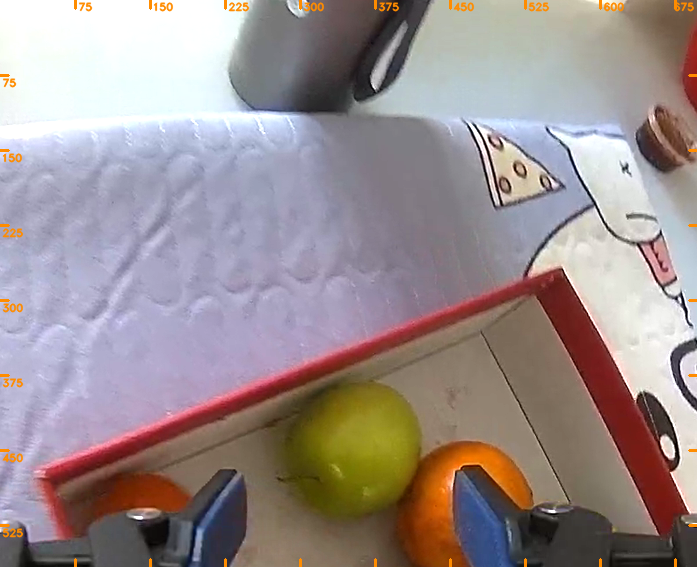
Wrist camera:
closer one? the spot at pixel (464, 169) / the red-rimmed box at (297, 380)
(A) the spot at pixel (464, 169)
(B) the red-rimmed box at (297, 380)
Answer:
B
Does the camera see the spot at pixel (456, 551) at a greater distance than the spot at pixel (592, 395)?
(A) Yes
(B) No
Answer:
B
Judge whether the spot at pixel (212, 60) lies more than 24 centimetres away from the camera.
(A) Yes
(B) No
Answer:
A
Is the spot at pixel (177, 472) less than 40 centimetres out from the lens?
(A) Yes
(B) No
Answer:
A
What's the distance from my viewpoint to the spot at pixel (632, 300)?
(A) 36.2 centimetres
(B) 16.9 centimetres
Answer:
A
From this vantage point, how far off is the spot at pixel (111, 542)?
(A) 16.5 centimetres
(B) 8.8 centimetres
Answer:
B
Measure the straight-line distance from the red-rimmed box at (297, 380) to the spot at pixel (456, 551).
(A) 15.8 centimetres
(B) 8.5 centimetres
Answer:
B
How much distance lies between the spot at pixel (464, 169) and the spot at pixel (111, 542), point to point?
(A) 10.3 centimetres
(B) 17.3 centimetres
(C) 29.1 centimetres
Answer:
C
